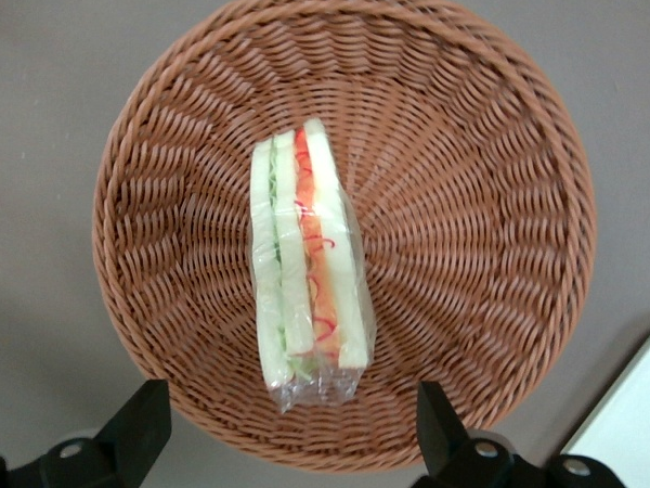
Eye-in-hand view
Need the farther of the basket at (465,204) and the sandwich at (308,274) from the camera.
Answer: basket
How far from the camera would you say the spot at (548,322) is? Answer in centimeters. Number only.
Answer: 24.4
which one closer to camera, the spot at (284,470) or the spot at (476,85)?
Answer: spot at (476,85)
